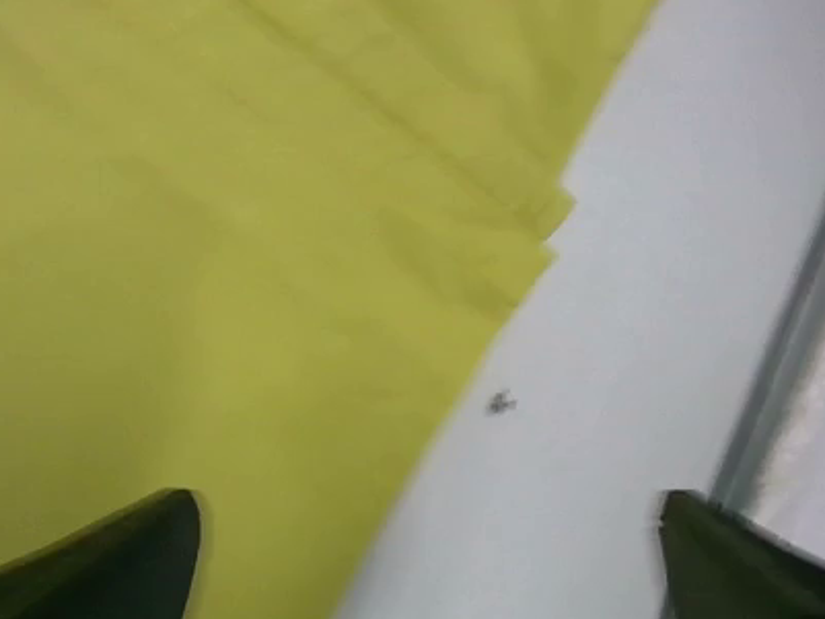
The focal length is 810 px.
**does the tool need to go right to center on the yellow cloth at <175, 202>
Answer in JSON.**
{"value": false}

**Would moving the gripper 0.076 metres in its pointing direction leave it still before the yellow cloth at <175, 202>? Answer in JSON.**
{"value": true}

